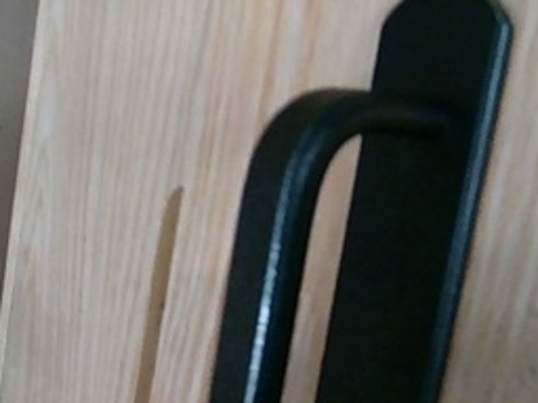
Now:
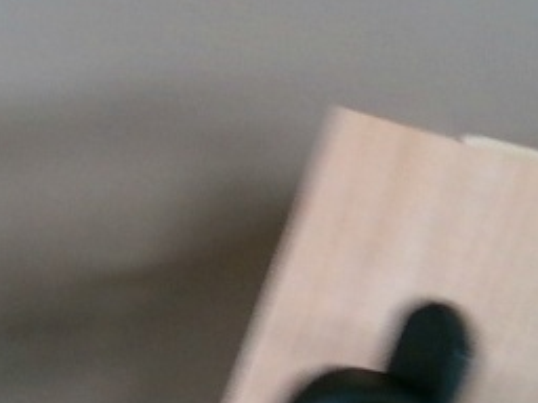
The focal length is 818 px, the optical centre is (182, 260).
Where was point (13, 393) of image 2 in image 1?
out of view
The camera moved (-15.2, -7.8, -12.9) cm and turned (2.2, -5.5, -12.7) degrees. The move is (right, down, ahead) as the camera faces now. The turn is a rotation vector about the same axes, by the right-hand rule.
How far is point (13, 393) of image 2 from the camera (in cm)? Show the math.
Same point in image 1: out of view, so can't triangulate
Estimated depth ≈ 43.8 cm
